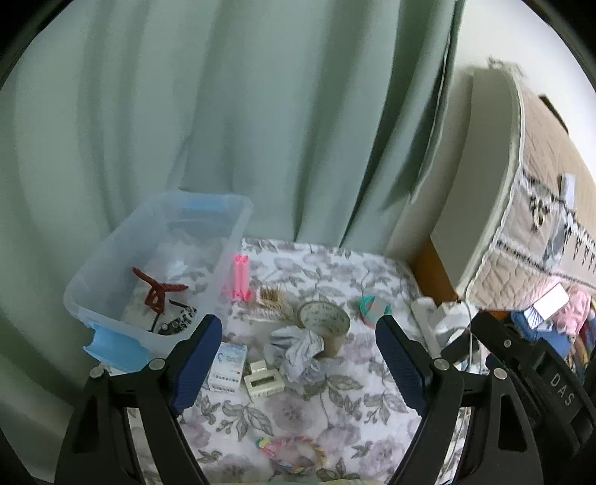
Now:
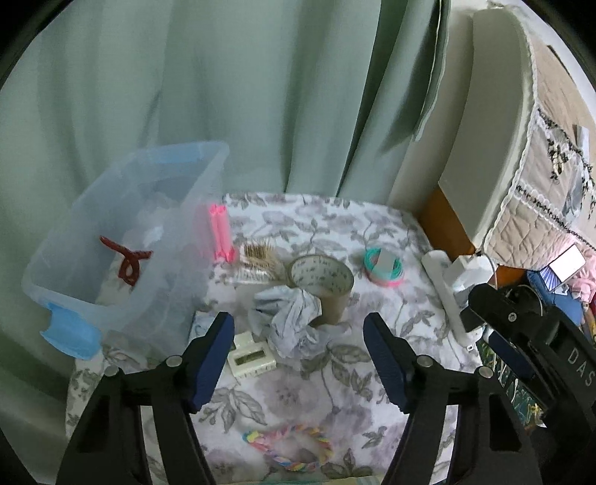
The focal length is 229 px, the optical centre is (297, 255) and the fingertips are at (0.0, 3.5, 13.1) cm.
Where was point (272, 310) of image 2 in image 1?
[285, 345]
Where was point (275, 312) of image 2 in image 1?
[288, 347]
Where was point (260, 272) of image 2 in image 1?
[273, 312]
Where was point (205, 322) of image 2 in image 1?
[225, 350]
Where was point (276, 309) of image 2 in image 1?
[289, 344]
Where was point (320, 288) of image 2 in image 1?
[322, 328]
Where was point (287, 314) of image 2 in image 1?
[298, 348]
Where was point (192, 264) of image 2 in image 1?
[213, 300]
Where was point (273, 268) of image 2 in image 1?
[283, 310]
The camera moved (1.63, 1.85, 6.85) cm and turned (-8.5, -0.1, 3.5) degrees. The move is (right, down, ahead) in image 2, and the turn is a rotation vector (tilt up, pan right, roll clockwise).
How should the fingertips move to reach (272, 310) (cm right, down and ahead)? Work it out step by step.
Same point in image 1: (285, 345)
Lens distortion: small
Without the rotation = (285, 345) rotated by (8.5, 0.1, -3.5) degrees = (290, 308)
Shift in x = 290 - 272 = 18 px
Pixels from centre = 290 - 297 = -7 px
Depth = (focal length × move right - pixels from centre × move ahead) / shift = (229 × 1.63 - (-7) × 6.85) / 18 = (373.27 - (-47.95)) / 18 = 421.22 / 18 = 23.4 cm
Right of the camera ≈ -2.6 cm
Down from the camera ≈ 5.8 cm
From the fingertips = (right, down, depth) - fingertips = (-2.6, 5.8, 23.4) - (0.0, 3.5, 13.1) = (-2.6, 2.3, 10.3) cm
Would closing now pinch that exact spot? no
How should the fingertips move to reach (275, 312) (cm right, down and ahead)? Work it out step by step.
Same point in image 1: (288, 347)
Lens distortion: small
Without the rotation = (288, 347) rotated by (8.5, 0.1, -3.5) degrees = (293, 310)
Shift in x = 293 - 275 = 18 px
Pixels from centre = 293 - 297 = -4 px
Depth = (focal length × move right - pixels from centre × move ahead) / shift = (229 × 1.63 - (-4) × 6.85) / 18 = (373.27 - (-27.4)) / 18 = 400.67 / 18 = 22.3 cm
Right of the camera ≈ -2.2 cm
Down from the camera ≈ 5.7 cm
From the fingertips = (right, down, depth) - fingertips = (-2.2, 5.7, 22.3) - (0.0, 3.5, 13.1) = (-2.2, 2.2, 9.2) cm
Would closing now pinch that exact spot? no
